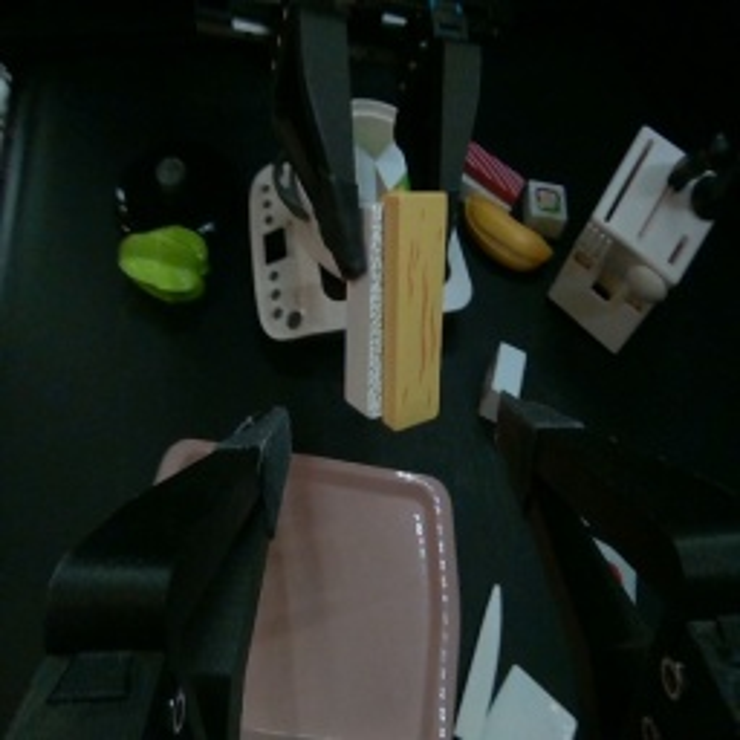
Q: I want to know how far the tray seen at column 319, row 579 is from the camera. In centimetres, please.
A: Around 33 centimetres.
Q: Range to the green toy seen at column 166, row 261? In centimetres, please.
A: Depth: 39 centimetres.
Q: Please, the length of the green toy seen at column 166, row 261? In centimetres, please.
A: About 7 centimetres, I think.
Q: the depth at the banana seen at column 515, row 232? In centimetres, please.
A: Looks like 45 centimetres.
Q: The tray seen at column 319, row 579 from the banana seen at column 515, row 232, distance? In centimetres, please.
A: ~30 centimetres
